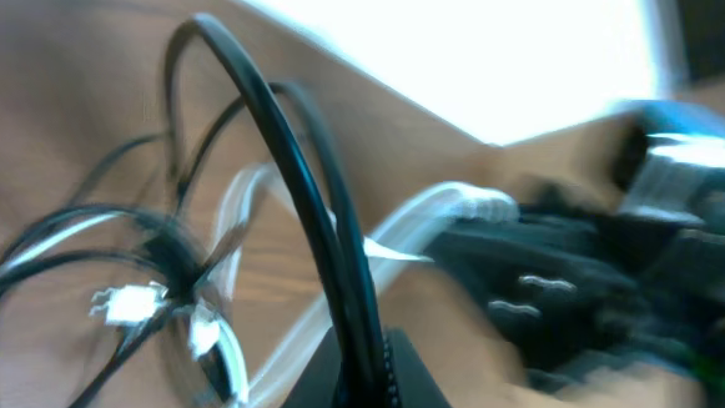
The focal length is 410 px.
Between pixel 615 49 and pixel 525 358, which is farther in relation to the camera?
pixel 615 49

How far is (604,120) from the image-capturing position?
859 mm

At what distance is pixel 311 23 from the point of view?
0.531 meters

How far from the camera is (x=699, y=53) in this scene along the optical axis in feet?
2.281

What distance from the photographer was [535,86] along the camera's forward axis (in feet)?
2.377

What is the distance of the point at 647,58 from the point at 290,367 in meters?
0.717

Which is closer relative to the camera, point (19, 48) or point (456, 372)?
point (19, 48)

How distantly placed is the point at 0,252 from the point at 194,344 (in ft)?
0.525

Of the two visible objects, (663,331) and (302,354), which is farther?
(302,354)

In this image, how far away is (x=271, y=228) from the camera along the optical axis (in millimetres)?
451

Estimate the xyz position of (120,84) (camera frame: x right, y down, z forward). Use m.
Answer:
(-0.212, -0.105, 0.355)

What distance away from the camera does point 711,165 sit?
14.9 cm

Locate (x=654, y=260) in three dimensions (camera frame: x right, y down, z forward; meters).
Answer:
(0.124, 0.024, 0.169)

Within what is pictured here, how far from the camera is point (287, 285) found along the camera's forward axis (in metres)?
0.453

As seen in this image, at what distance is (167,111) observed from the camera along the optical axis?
1.259ft

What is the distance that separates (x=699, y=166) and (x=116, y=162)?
38.7cm

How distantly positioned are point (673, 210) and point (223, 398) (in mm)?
379
